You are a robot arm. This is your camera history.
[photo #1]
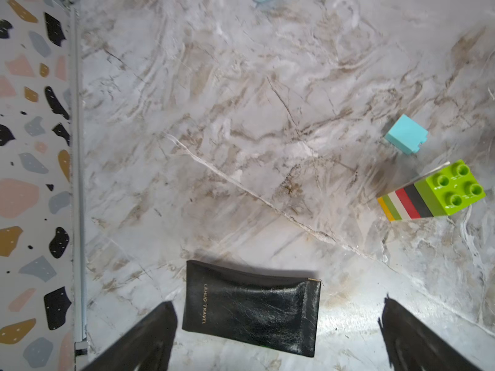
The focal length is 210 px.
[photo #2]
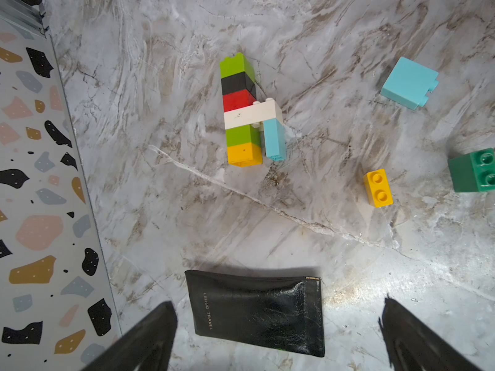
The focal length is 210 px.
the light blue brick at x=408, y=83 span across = 4.0cm.
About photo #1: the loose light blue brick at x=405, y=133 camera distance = 27.6cm.
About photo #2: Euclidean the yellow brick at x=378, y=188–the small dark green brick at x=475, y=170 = 7.6cm.
